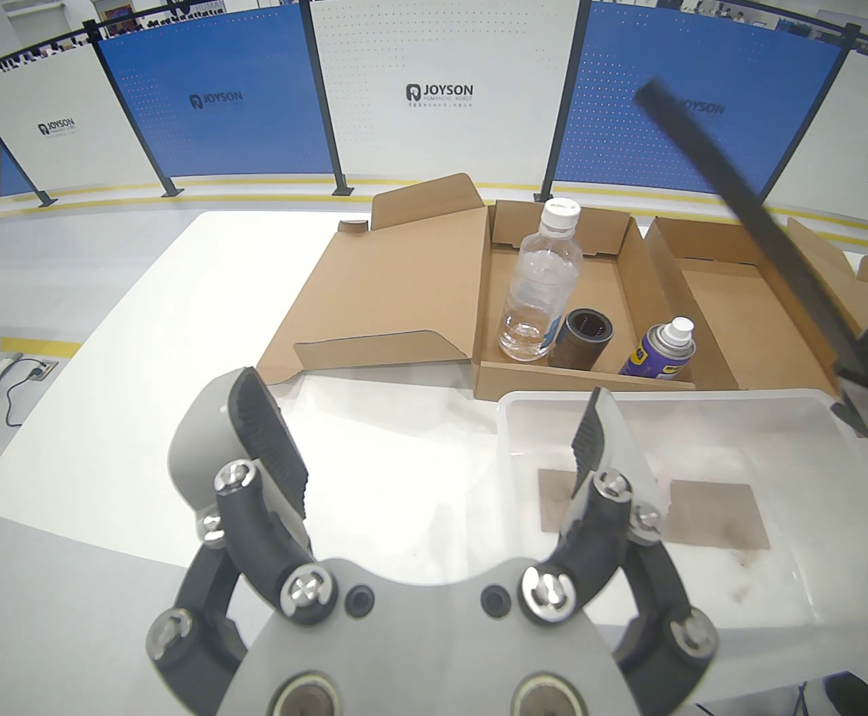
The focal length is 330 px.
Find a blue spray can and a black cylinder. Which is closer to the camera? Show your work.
Blue spray can: at (661, 352), depth ≈ 28.8 cm
Black cylinder: at (582, 337), depth ≈ 32.9 cm
Compare the depths: 28.8 < 32.9
Closer to the camera: blue spray can
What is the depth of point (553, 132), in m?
1.979
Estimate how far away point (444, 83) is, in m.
1.857
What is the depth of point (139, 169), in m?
2.508
